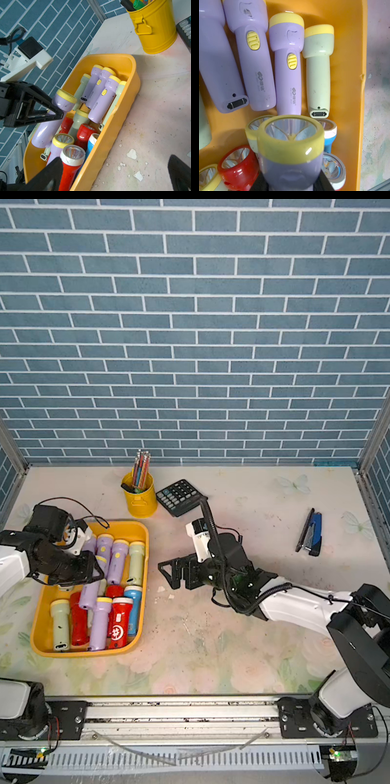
Comparing the spot at pixel (63,81) and the lilac flashlight at (51,127), the more distant object is the spot at pixel (63,81).
The Euclidean distance from the spot at pixel (182,150) to the lilac flashlight at (51,127) measures 25.5 centimeters.
The distance separating the spot at pixel (83,98) and the box at (123,66) is roughly 14.4 centimeters.
The estimated depth of the box at (123,66) from the camera is 28.0 centimeters.
The distance from the camera to the spot at pixel (126,107) is 22.4 centimeters.
Of the spot at pixel (182,150) and the spot at pixel (189,45), the shallower in depth is the spot at pixel (182,150).
The scene depth at the spot at pixel (83,98) is 33.1 centimeters.
The z-distance from the camera to the spot at pixel (51,80) is 61.3 centimeters.
